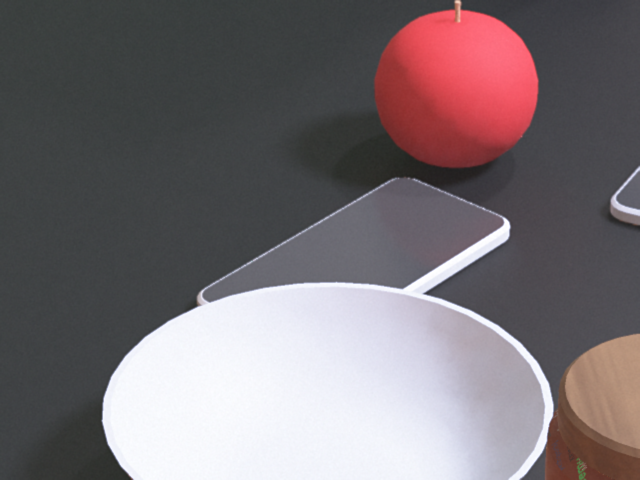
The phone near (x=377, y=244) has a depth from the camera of 44.5 inches.
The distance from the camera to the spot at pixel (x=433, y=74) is 45.7 inches.
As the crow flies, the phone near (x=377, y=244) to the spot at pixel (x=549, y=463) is 12.7 inches.
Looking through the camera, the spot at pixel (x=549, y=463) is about 32.2 inches away.
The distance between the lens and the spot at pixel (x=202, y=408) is 39.7 inches.
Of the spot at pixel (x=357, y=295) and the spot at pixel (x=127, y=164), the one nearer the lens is the spot at pixel (x=357, y=295).
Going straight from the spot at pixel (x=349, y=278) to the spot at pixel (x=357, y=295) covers 2.8 inches.
